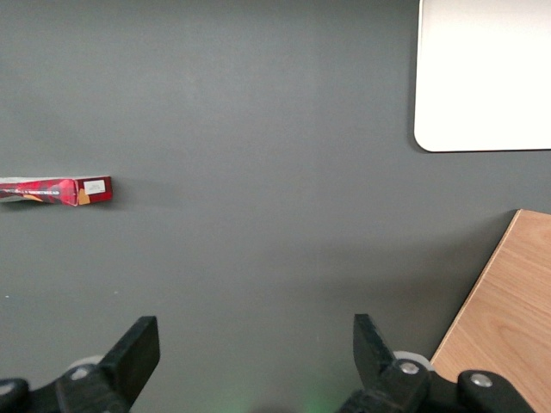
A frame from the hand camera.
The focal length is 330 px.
| the spot at <396, 333> distance from lens | 0.63 meters |
| estimated 3D distance, the spot at <269, 369> to the spot at <396, 333> | 0.25 meters |
| sensor-to-spot at <196, 235> distance | 0.60 meters |
| Euclidean distance the spot at <238, 296> to the spot at <58, 151> | 0.41 meters |
| distance from camera to the spot at <58, 151> | 0.58 meters |
